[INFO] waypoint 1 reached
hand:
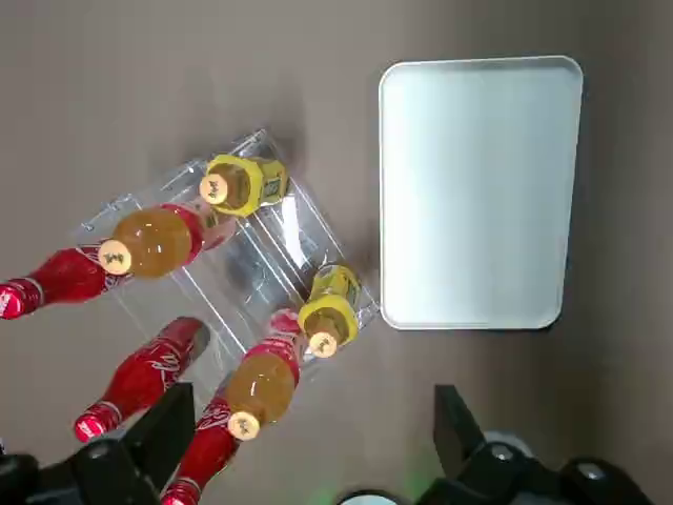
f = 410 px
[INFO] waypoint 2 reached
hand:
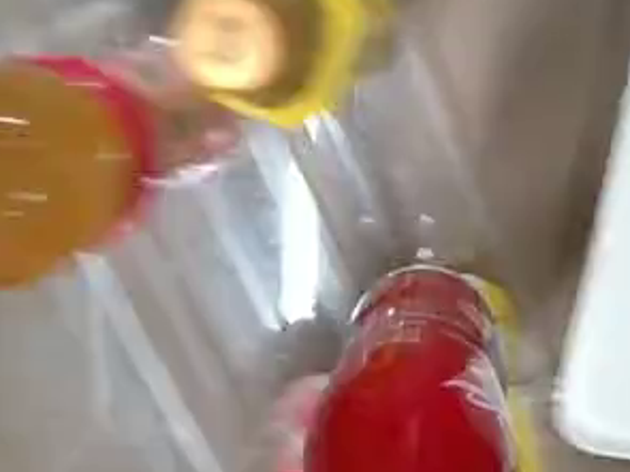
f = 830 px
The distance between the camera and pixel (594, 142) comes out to 46.9 centimeters.
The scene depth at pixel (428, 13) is 46.9 centimeters.
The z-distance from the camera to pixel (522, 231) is 49.0 centimeters.
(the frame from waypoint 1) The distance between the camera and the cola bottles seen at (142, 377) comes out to 37.5 centimeters.
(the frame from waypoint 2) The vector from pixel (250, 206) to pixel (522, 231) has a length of 16.4 centimeters.
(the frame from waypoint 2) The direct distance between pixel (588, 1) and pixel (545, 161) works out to 9.3 centimeters.
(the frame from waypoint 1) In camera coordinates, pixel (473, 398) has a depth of 65.3 centimeters.
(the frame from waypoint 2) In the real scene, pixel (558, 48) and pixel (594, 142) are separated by 5.8 centimeters, point to point.
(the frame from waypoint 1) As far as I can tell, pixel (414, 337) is 63.8 centimeters from the camera.
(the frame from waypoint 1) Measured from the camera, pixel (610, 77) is 53.6 centimeters away.
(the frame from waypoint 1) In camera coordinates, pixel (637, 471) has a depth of 65.8 centimeters.
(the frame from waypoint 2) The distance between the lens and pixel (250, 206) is 51.4 centimeters.
